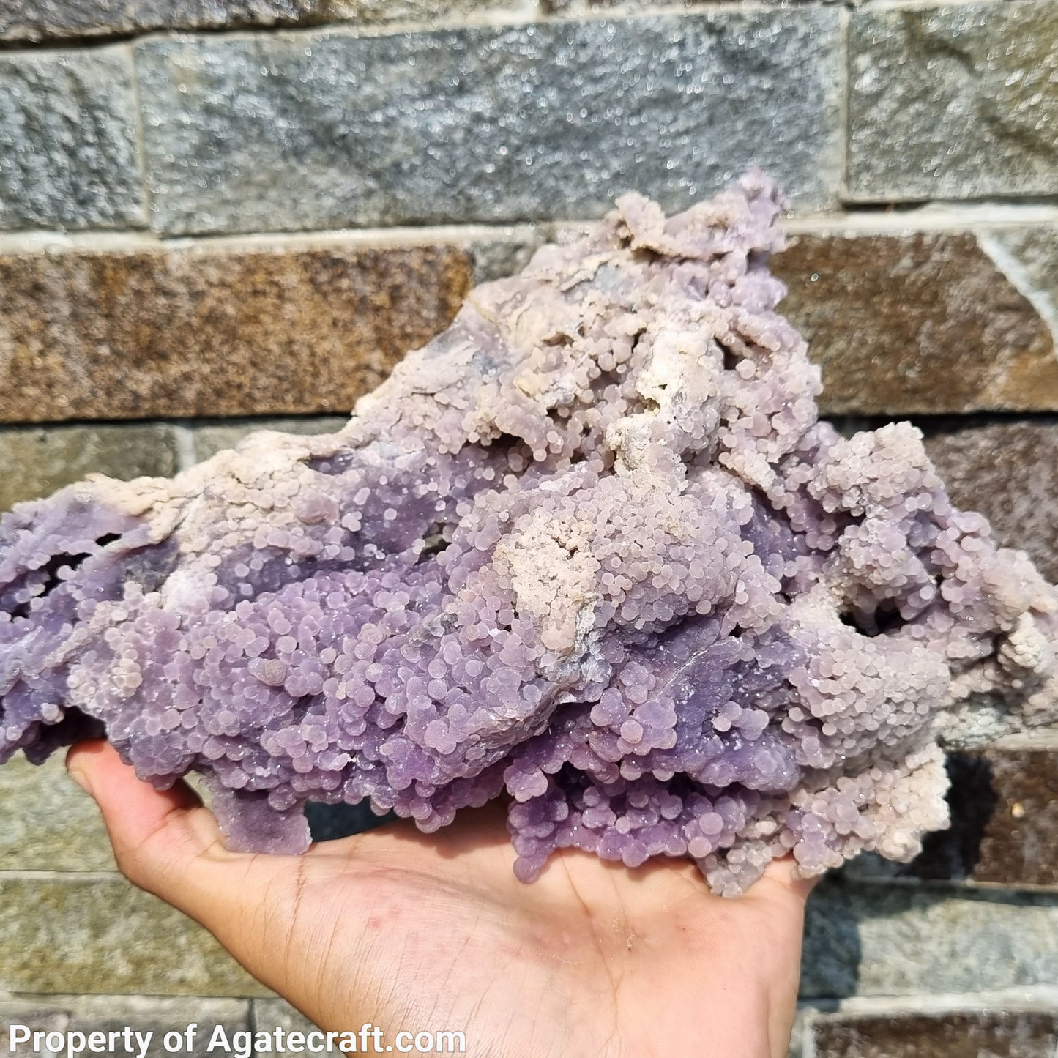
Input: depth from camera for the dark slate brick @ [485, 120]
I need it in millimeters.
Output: Somewhere near 306 millimeters.
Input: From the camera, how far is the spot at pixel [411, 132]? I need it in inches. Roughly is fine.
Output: It's 12 inches away.
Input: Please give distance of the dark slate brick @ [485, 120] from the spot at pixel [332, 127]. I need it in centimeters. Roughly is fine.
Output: ~4 centimeters
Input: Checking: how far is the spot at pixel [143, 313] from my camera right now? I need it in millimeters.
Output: It's 321 millimeters away.
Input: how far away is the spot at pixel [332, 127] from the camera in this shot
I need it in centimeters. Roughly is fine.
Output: Estimated at 31 centimeters.
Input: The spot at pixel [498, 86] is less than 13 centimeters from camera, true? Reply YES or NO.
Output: NO.
